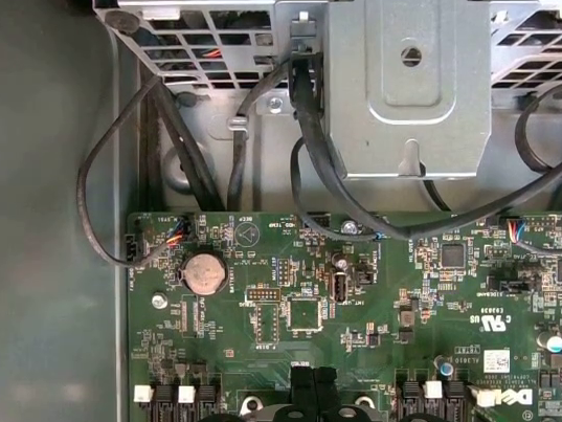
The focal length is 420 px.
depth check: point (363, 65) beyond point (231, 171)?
No.
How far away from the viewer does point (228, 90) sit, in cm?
21.5
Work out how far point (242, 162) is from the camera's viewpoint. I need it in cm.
22.2
